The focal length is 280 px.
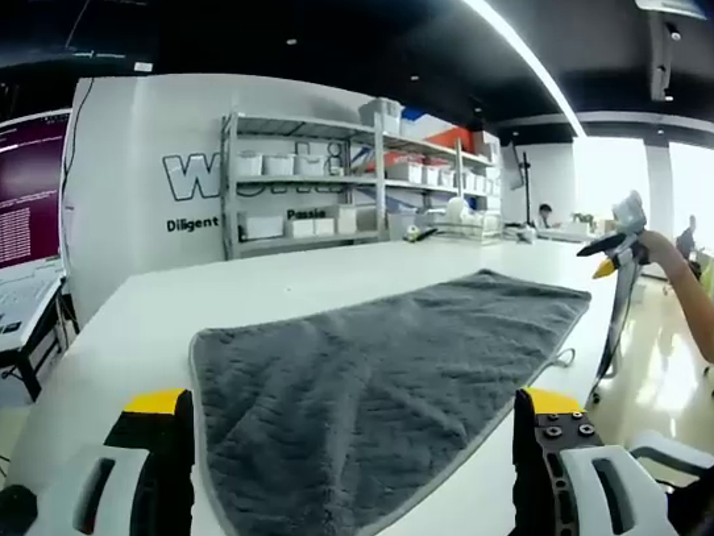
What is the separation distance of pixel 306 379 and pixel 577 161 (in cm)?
653.5

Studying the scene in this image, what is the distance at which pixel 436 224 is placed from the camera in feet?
5.29

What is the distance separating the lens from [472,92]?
3393mm

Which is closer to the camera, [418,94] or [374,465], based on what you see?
[374,465]

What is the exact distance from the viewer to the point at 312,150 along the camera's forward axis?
3.00 m

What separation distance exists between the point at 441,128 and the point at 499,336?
4899 millimetres

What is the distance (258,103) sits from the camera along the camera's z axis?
98.82 inches

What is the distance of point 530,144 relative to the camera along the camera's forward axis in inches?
195.64

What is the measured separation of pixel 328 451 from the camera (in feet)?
0.57

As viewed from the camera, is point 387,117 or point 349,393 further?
point 387,117

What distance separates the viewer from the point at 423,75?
117.18 inches

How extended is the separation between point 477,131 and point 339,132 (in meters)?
3.46

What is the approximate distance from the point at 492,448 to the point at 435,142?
483.7 cm

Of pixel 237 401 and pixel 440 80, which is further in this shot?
pixel 440 80

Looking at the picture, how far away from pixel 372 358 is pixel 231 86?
3.14m

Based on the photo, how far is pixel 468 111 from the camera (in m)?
3.99

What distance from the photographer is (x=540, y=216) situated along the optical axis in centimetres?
405.6

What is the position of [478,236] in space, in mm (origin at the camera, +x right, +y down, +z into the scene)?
(645, -169, 1378)

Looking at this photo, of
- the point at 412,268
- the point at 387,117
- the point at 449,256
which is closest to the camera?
the point at 412,268

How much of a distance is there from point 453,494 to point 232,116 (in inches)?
97.27

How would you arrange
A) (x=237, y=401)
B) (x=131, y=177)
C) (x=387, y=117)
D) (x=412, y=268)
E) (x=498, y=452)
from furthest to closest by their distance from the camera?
(x=387, y=117) > (x=131, y=177) > (x=412, y=268) > (x=237, y=401) > (x=498, y=452)

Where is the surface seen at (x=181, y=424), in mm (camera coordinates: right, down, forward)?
(-63, 56, 73)

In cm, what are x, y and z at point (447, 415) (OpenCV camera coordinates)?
(7.9, 12.8, 21.1)
